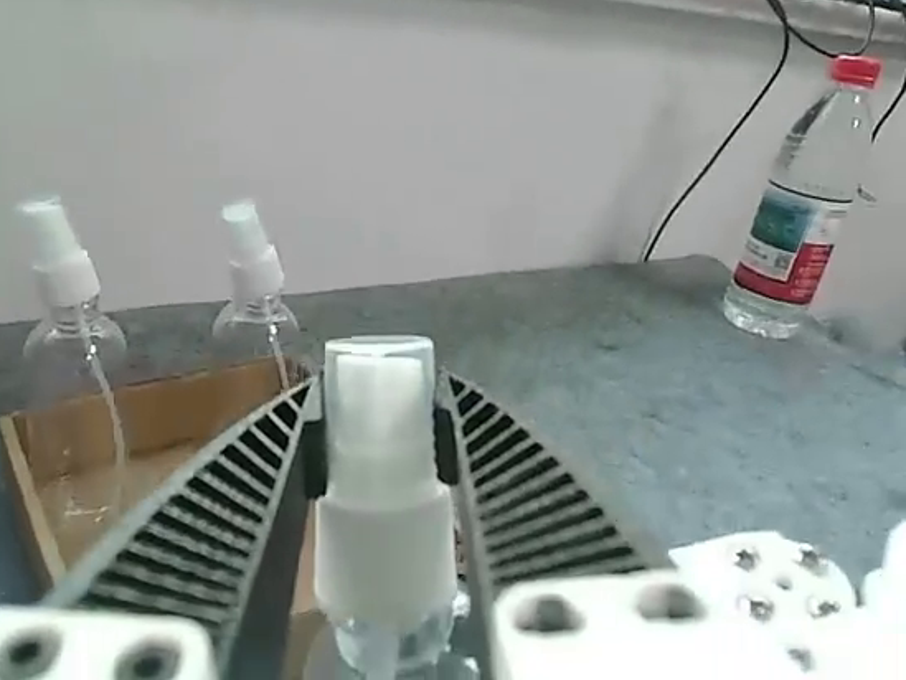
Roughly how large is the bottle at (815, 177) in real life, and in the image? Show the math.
Real size ≈ 21.9 cm
Opposite edges: (755, 334), (861, 58)
Size in pixels = √((861 - 755)² + (334 - 58)²) = 296 px
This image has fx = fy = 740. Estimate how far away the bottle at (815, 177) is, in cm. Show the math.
Depth = focal length × real size / size in pixels = 740 × 21.9 / 296 = 54.7 cm
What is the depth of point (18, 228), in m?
0.46
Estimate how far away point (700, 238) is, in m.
0.75
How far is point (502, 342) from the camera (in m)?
0.53
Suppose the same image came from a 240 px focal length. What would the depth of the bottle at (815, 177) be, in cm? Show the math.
Depth = focal length × real size / size in pixels = 240 × 21.9 / 296 = 17.8 cm
